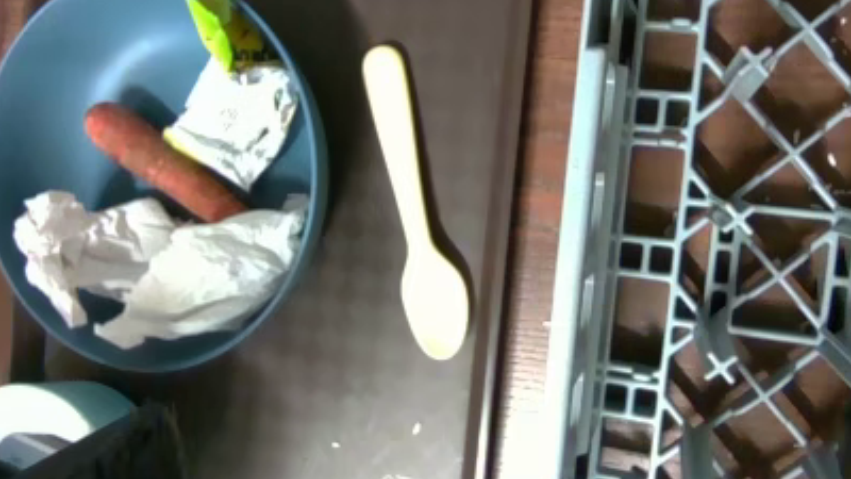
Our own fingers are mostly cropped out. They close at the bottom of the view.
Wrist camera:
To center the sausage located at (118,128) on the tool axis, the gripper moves 20.5 centimeters to the left and 4.3 centimeters down.
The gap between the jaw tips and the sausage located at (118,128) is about 34.8 centimeters.
